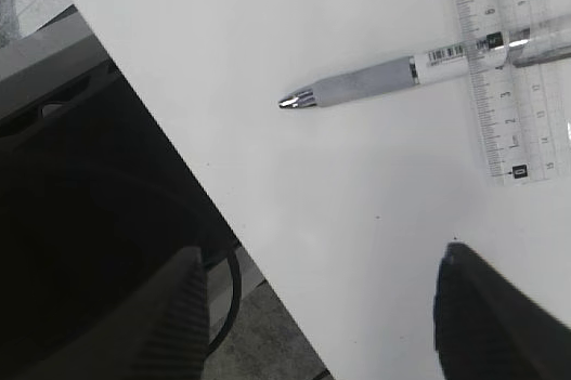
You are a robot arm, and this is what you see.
**Question:** In a selfie-style mirrored version of this photo, is the ruler at pixel (502, 52) on the left side?
**Answer:** yes

**Question:** Sweeping left in the camera image, does the gripper travel toward or away from the ruler at pixel (502, 52)?
**Answer:** away from

